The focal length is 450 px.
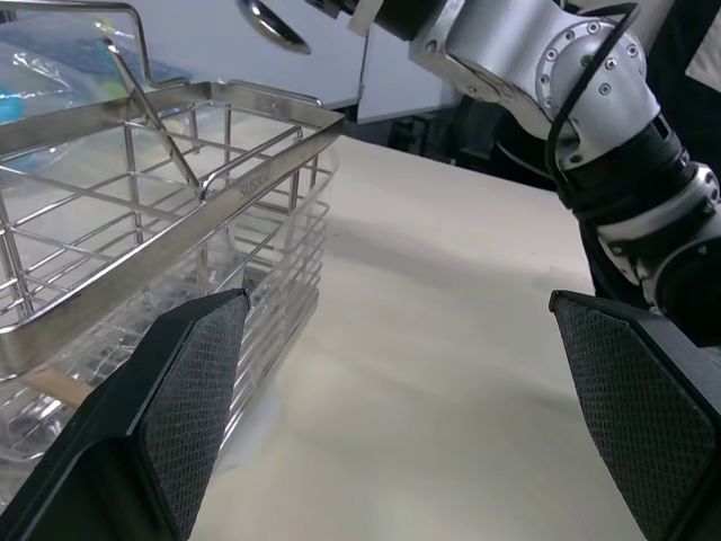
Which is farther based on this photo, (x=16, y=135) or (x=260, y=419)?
(x=260, y=419)

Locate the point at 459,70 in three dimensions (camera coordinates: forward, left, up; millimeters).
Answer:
(232, -52, 107)

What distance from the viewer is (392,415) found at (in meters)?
0.253

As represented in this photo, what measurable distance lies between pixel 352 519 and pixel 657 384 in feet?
0.556

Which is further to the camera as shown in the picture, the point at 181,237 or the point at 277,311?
the point at 277,311

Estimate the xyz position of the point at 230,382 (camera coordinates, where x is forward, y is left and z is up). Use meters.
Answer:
(0.092, 0.027, -0.023)

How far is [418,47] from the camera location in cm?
23.3

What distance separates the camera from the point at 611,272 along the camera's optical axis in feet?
0.921

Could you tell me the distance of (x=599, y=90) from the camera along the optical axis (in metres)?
0.218

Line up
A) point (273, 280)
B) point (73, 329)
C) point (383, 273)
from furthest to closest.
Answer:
point (383, 273)
point (273, 280)
point (73, 329)

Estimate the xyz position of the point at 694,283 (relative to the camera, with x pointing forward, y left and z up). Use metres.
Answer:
(0.232, -0.177, -0.006)

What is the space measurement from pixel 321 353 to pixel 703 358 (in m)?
0.238

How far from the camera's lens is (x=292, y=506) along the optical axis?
199 mm

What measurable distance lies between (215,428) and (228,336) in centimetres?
1.8

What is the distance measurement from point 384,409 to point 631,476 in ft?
0.625

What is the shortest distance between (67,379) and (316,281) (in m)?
0.178

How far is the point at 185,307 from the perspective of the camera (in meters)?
0.085

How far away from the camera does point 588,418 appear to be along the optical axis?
0.088 m

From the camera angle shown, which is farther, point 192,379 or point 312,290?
point 312,290

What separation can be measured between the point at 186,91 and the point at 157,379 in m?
0.211

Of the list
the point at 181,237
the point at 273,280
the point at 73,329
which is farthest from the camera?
the point at 273,280

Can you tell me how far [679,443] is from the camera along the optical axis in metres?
0.062

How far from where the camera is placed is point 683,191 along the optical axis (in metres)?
0.231
